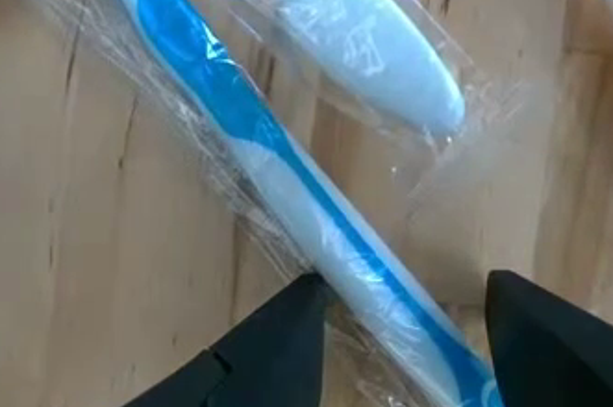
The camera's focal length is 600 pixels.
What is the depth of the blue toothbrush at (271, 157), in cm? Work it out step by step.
Actual size ~ 1.0 cm
Edges: (248, 177), (294, 139)
Size in pixels = sqrt((294 - 248)**2 + (177 - 139)**2) = 60 px
Depth = focal length * actual size / size in pixels = 600 * 1.0 / 60 = 10.0 cm
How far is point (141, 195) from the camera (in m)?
0.109
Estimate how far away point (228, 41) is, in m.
0.109
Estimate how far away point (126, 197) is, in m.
0.109
